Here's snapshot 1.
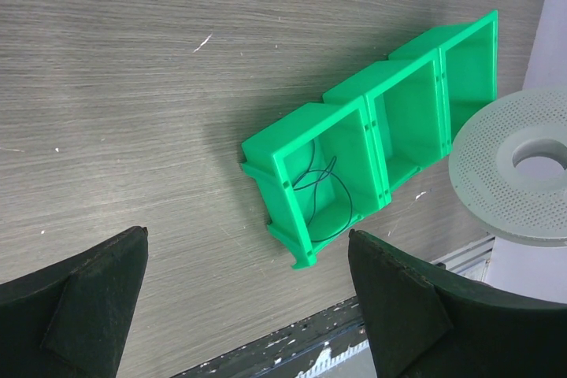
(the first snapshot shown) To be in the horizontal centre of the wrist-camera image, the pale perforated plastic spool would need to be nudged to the left.
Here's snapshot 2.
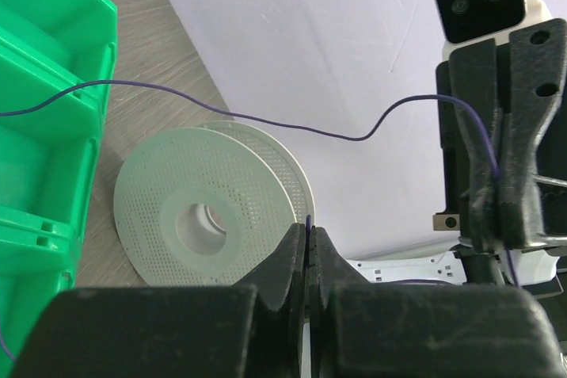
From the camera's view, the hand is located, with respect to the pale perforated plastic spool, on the right.
